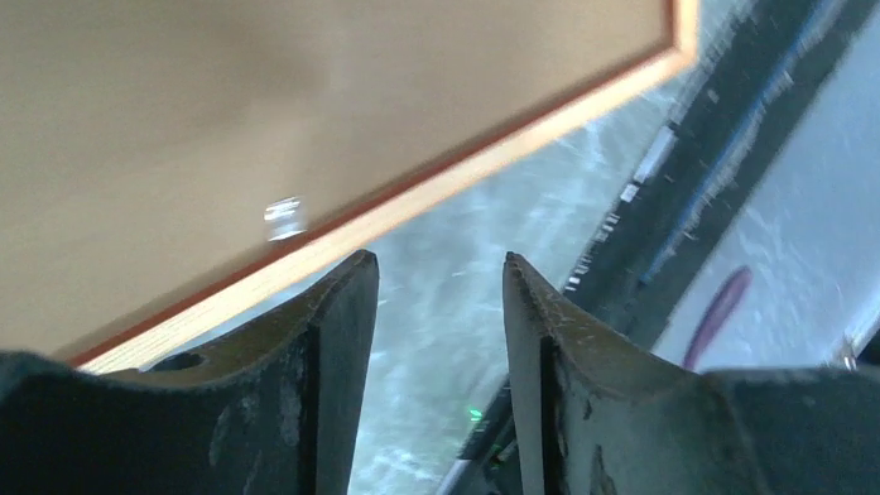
Would moving the gripper 10 centimetres in its pointing direction leave it still before the brown backing board at (211, 53)? Reply YES or NO.
NO

Tell me the sideways offset of the brown backing board at (211, 53) relative to the end effector. In cm, please.
left by 7.4

